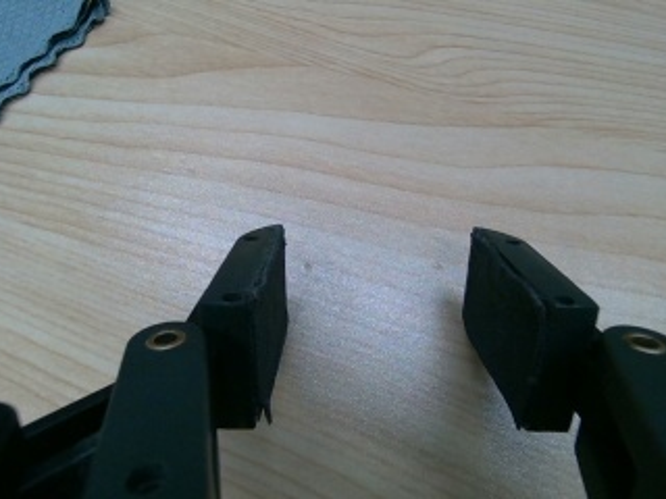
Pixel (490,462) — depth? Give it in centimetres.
9.2 cm
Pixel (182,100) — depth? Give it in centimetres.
14.6 cm
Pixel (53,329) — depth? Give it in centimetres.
10.7 cm
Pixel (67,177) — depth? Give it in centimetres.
13.0 cm
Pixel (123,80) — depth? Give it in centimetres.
15.1 cm
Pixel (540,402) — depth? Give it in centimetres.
7.1 cm
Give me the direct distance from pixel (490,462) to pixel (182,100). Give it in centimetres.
13.4 cm
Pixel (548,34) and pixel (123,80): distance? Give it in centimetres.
15.0 cm
